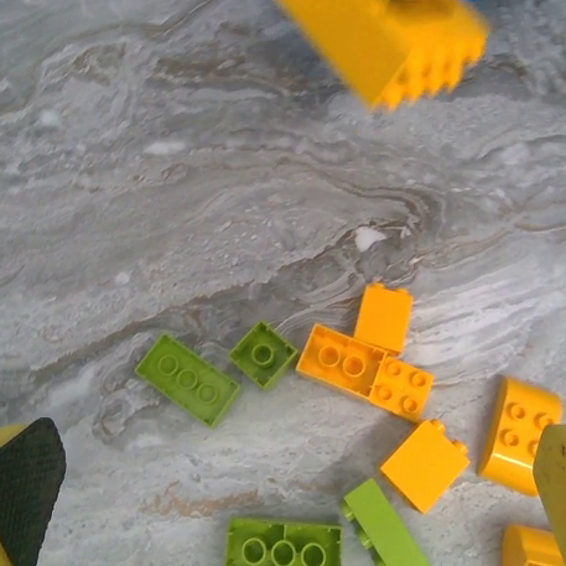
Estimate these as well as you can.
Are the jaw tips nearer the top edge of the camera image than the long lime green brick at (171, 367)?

no

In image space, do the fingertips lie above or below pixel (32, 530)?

above

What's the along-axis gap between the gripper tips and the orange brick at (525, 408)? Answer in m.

0.152 meters

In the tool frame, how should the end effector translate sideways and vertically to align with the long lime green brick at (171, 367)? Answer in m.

0.077 meters to the left, 0.120 meters down

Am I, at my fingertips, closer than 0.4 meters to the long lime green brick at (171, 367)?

yes

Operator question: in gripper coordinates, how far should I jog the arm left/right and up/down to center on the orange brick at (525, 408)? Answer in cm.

13.7 centimeters to the right, 12.2 centimeters down

